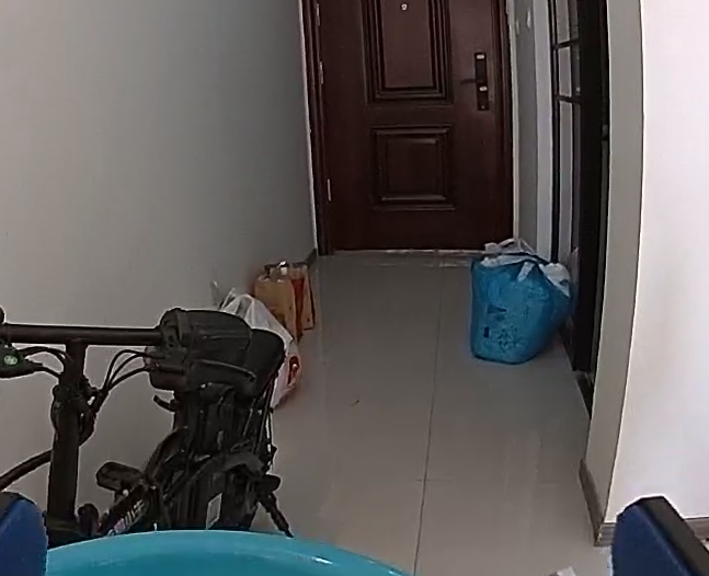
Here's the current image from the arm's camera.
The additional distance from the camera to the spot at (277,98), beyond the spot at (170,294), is four feet.
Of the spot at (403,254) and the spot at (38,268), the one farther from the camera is the spot at (403,254).
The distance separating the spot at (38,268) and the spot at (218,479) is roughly two feet.
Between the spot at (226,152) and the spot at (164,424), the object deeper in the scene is the spot at (226,152).
